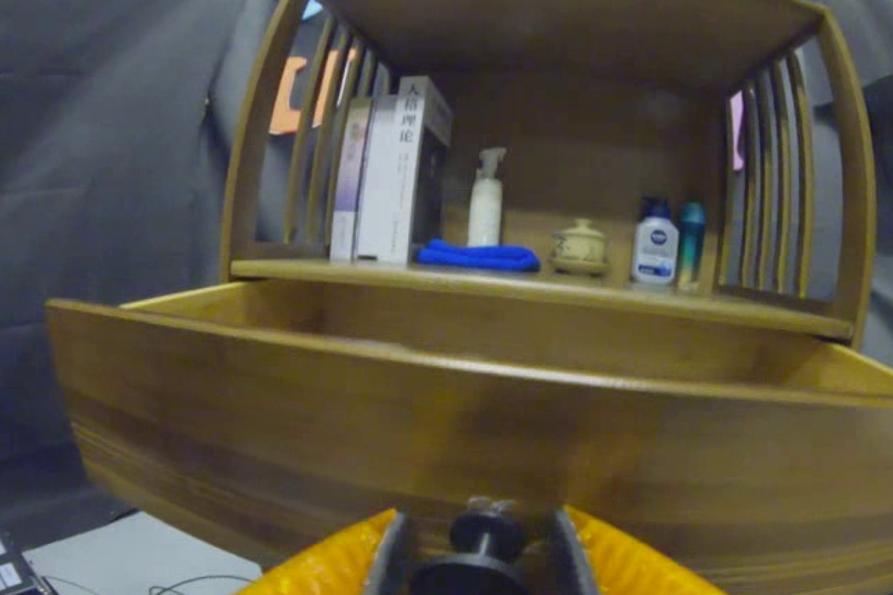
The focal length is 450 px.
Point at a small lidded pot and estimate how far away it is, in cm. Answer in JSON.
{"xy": [579, 246], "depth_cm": 56.2}
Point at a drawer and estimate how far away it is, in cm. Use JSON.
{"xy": [535, 444], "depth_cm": 13.6}
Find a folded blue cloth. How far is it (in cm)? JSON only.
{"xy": [478, 255], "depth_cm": 51.6}
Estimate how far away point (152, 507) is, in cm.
17.8
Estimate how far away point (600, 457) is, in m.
0.135
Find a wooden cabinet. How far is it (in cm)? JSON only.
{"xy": [561, 17], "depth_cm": 39.6}
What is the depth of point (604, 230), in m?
0.630
